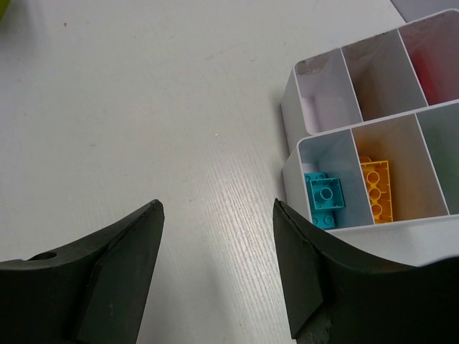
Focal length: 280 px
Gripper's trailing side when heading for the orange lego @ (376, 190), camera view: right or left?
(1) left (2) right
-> (1) left
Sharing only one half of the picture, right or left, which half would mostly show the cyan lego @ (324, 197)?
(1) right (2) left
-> (1) right
